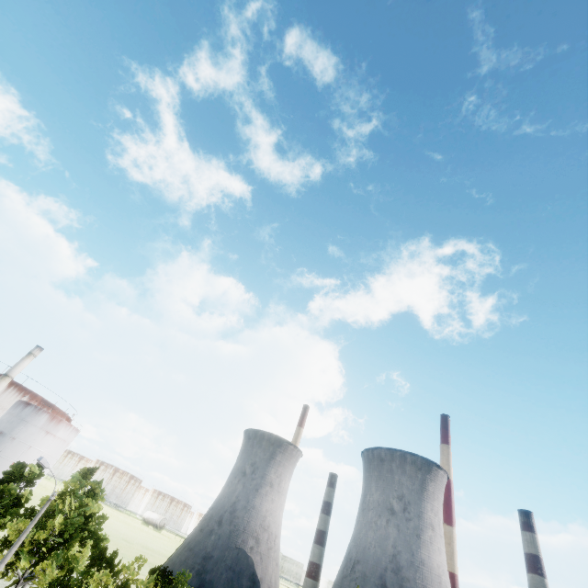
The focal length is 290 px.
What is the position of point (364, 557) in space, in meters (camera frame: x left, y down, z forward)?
(-16.53, 61.89, 69.12)

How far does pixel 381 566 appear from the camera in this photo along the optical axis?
65.9 metres

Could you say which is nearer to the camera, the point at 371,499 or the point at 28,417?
the point at 28,417

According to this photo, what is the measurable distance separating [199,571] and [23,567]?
80106 millimetres

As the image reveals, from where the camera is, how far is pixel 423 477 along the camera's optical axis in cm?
7850

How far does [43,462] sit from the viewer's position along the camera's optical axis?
774 inches

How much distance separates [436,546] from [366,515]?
1680cm

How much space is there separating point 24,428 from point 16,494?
103 feet

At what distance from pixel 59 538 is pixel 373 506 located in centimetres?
7716

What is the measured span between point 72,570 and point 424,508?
81.1 metres

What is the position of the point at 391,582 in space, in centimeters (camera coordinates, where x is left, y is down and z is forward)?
(-2104, 6193, 6322)

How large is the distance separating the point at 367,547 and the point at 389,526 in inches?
268

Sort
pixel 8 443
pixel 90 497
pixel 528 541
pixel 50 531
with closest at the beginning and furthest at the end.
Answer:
1. pixel 50 531
2. pixel 90 497
3. pixel 8 443
4. pixel 528 541

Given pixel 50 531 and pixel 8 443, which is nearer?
pixel 50 531

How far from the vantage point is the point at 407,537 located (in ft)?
228

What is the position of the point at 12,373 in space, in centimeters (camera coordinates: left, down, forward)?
(5079, 1434, 5303)

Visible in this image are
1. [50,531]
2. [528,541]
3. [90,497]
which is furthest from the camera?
[528,541]

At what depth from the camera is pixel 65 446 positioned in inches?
2314

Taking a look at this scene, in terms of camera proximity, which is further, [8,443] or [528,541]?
[528,541]

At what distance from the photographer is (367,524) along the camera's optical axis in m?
74.9

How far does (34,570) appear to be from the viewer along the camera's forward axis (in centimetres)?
2081

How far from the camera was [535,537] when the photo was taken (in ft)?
218

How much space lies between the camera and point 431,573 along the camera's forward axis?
65250mm
